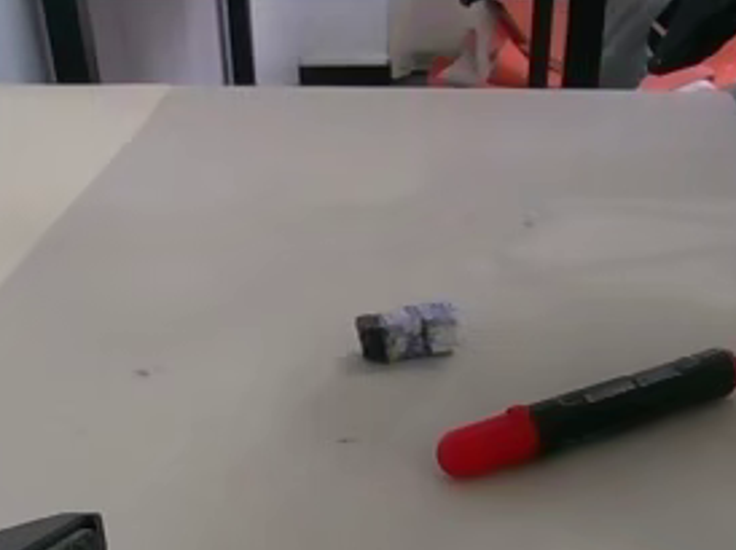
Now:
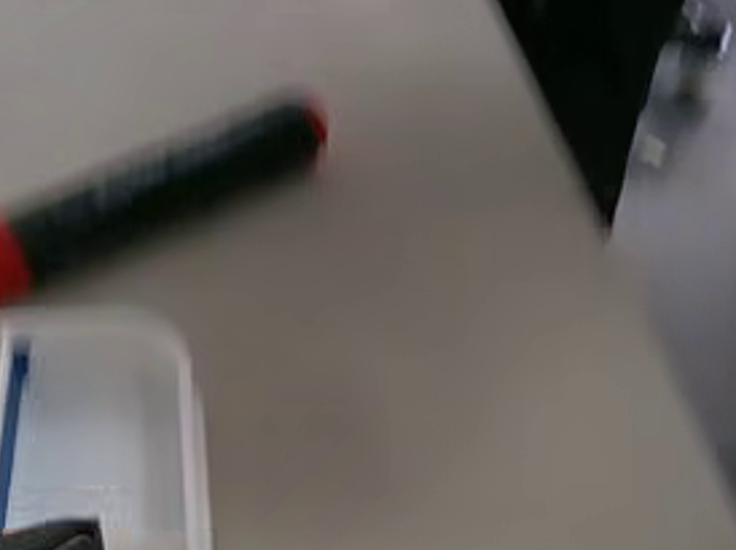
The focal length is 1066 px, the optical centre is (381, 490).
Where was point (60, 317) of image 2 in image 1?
[554, 485]
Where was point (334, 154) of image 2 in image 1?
out of view
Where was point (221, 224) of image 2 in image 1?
[667, 432]
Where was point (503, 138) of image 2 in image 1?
out of view
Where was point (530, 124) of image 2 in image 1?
out of view
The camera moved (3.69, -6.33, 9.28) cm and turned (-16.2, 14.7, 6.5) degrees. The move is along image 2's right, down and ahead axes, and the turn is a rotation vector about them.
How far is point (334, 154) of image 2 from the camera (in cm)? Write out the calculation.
In image 1: out of view, so can't triangulate
Depth by eye: about 29.4 cm
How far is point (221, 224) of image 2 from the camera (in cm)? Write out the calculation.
In image 1: (667, 432)
Lens distortion: small
Without the rotation = (667, 432) rotated by (16.2, -14.7, -6.5) degrees = (368, 105)
Parallax in x = 368 - 221 = 147 px
Pixels from centre = 368 - 381 = -13 px
Depth = (focal length * move right - pixels from centre * move ahead) / parallax = (1066 * 3.69 - (-13) * 9.28) / 147 = (3933.54 - (-120.64)) / 147 = 4054.18 / 147 = 27.6 cm
